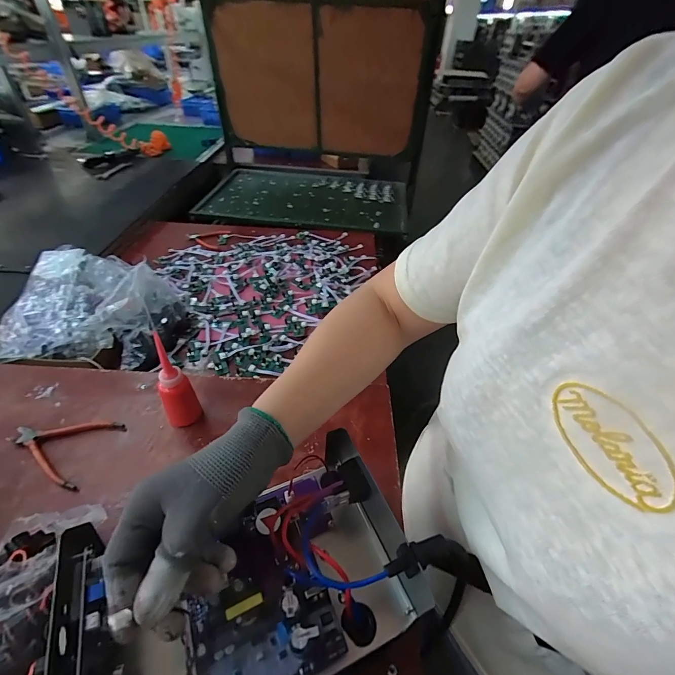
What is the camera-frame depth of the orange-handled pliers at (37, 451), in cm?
51.1
